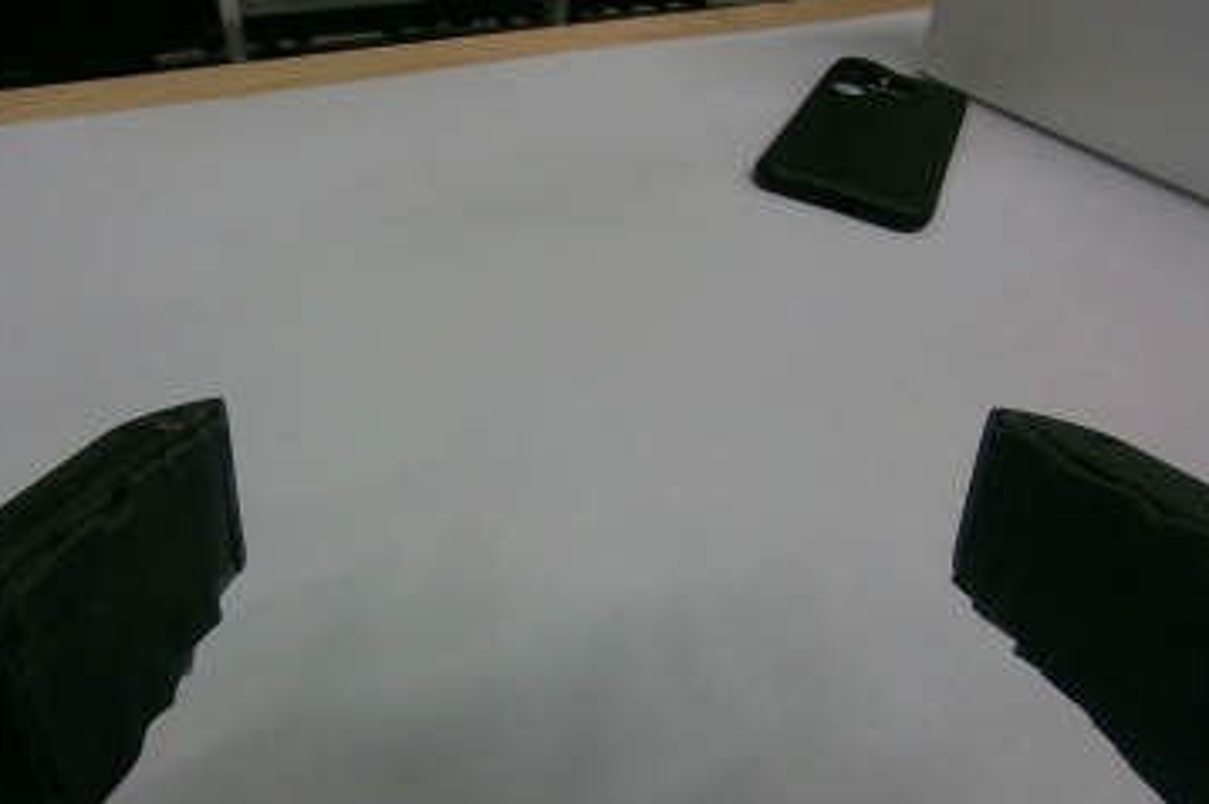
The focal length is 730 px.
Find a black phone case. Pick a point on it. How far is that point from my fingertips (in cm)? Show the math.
Where the fingertips would meet: at (597, 448), depth ≈ 11.2 cm
Black phone case: at (856, 160), depth ≈ 32.7 cm
Ahead = object depth − fingertip depth = 32.7 − 11.2 = 21.5 cm
Right of the fingertips ≈ 13.7 cm
Down from the fingertips ≈ -11.7 cm
Distance = √(ahead² + right² + down²) = √(21.5² + 13.7² + (-11.7)²) = 28.1 cm
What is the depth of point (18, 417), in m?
0.199
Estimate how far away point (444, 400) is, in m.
0.215
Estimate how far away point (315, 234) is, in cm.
27.3
